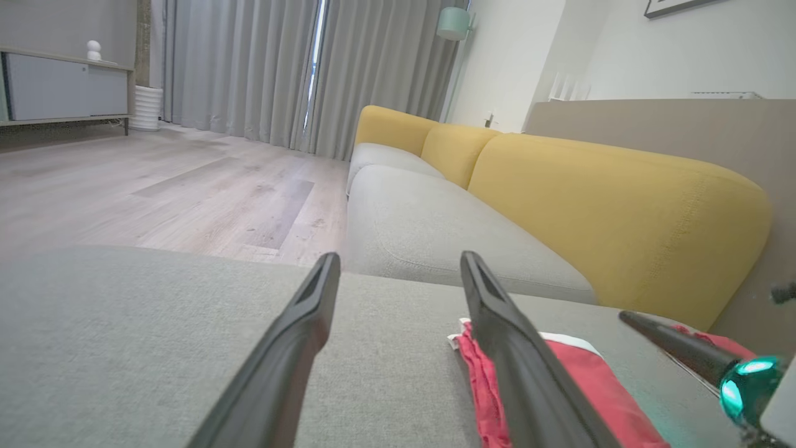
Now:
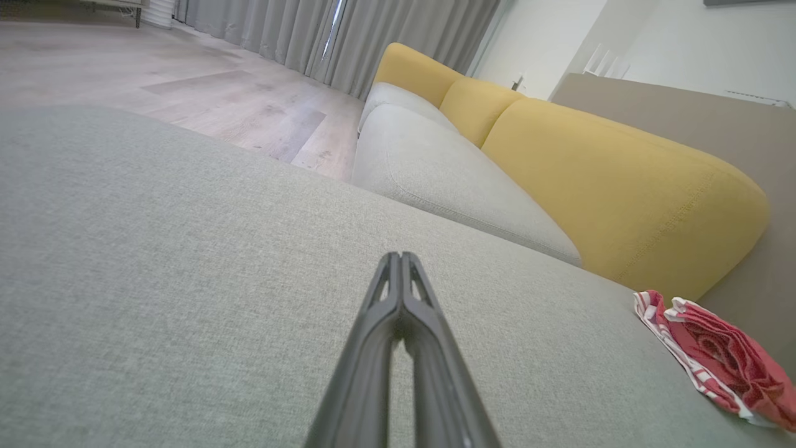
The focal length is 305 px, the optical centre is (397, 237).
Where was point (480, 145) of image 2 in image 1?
[466, 187]
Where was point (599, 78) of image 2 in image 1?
[565, 103]
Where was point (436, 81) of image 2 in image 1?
[413, 133]
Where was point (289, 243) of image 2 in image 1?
hidden
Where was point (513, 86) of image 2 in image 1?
[486, 123]
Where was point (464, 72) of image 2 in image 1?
[437, 119]
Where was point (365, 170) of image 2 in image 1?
[357, 240]
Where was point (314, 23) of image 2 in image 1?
[292, 102]
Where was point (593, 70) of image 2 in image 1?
[558, 95]
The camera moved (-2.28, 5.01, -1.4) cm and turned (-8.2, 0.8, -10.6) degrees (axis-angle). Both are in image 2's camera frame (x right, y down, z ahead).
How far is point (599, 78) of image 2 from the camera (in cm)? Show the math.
Same point in image 1: (565, 103)
Lens distortion: small
Without the rotation = (565, 103) rotated by (8.2, -0.8, 10.6) degrees = (598, 85)
Disparity in y = 85 - 78 = 7 px, too small to triangulate
Depth ≈ 142.5 cm
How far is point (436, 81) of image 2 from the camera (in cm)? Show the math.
Same point in image 1: (413, 133)
Lens distortion: small
Without the rotation = (413, 133) rotated by (8.2, -0.8, 10.6) degrees = (434, 87)
Disparity in y = 87 - 81 = 6 px, too small to triangulate
Depth ≈ 258.3 cm
